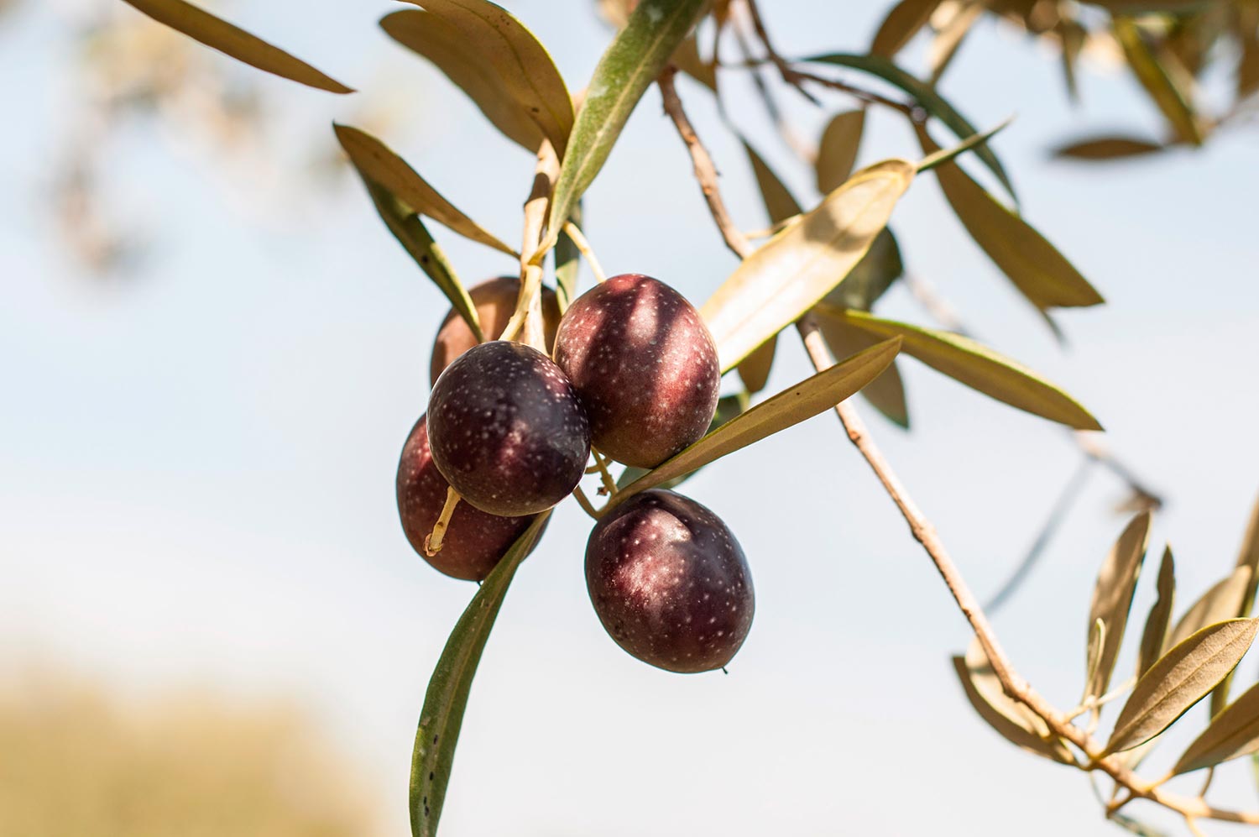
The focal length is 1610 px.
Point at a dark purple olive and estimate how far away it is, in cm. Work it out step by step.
Position in the image: (639, 369)
Opposite edges: (611, 279), (669, 454)
Apparent size = √((669 − 611)² + (454 − 279)²) = 184 px
Actual size ≈ 2.2 cm
Depth = focal length × actual size / apparent size = 1610 × 2.2 / 184 = 19.3 cm
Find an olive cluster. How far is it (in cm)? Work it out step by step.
Position in the image: (545, 454)
Opposite edges: (470, 292), (727, 662)
Apparent size = √((727 − 470)² + (662 − 292)²) = 450 px
Actual size ≈ 5.3 cm
Depth = focal length × actual size / apparent size = 1610 × 5.3 / 450 = 19.0 cm
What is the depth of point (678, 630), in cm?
18.7
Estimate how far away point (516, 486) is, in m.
0.175
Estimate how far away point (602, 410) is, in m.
0.188
